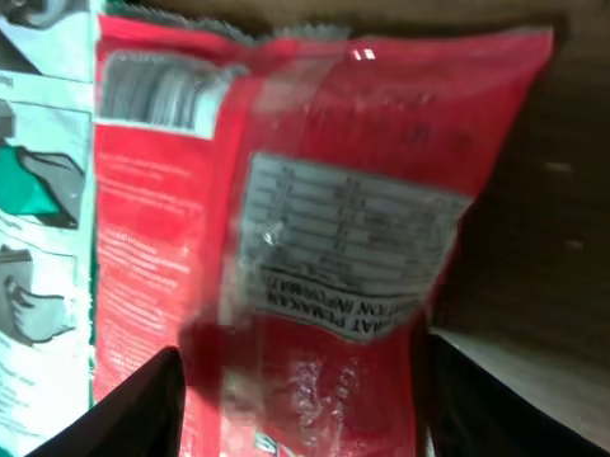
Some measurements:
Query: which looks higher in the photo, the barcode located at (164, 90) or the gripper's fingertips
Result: the barcode located at (164, 90)
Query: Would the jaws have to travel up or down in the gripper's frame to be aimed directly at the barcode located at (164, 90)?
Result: up
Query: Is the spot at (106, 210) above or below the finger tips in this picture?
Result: above
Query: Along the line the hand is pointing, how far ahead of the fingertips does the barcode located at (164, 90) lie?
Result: 24 millimeters
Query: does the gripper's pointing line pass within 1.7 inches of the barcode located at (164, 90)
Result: no
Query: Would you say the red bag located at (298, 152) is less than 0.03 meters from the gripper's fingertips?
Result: no
